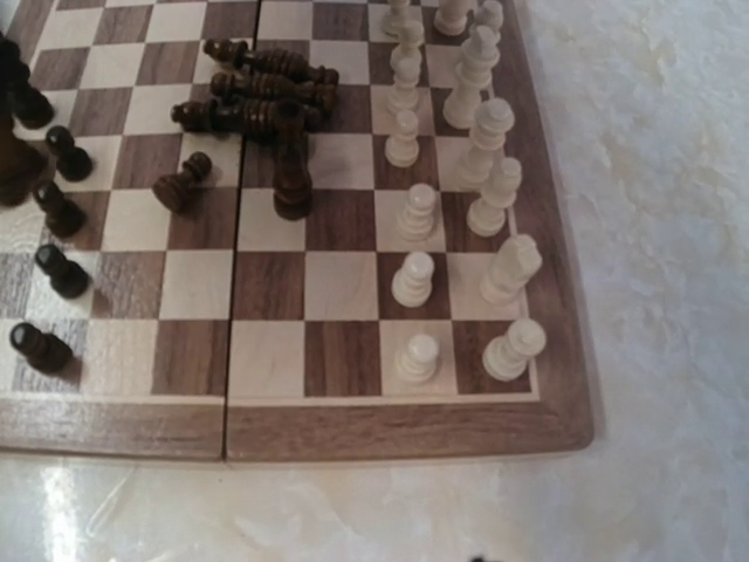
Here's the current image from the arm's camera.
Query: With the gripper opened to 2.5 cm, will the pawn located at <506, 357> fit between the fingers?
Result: Yes.
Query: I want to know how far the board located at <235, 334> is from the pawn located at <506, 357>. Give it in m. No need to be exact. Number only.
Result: 0.10
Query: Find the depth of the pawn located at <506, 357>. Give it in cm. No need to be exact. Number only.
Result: 22
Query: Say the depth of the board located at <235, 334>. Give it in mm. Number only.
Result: 230
